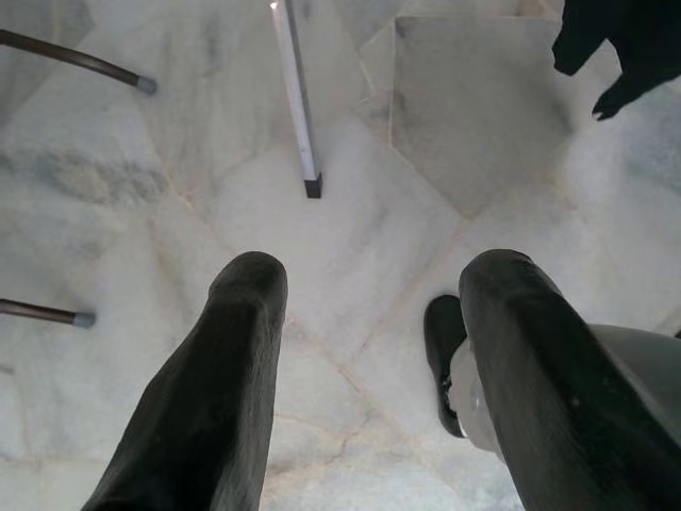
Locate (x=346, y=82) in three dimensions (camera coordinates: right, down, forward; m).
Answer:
(0.004, -0.268, 0.652)

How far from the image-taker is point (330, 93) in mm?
654

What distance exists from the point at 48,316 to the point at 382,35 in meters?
0.663

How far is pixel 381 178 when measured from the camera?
63.6 cm

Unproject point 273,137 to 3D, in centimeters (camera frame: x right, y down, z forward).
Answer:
(-10.8, -18.6, 66.0)

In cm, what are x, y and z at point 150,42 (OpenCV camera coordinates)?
(-31.9, -35.7, 69.9)

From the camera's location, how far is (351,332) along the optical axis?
2.069ft

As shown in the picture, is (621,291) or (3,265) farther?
(3,265)

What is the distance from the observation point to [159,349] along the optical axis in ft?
2.205

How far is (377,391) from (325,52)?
0.517m

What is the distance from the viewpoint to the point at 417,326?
2.024ft

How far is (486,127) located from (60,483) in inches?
34.21

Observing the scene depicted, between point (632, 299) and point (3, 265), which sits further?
point (3, 265)

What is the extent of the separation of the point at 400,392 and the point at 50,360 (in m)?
0.574

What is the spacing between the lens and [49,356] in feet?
2.303

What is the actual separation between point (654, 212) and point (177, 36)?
0.767m

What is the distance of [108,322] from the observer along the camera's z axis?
688 mm

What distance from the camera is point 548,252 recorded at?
0.599 meters

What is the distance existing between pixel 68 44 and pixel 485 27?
27.09 inches

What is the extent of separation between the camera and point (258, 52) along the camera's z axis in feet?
2.197
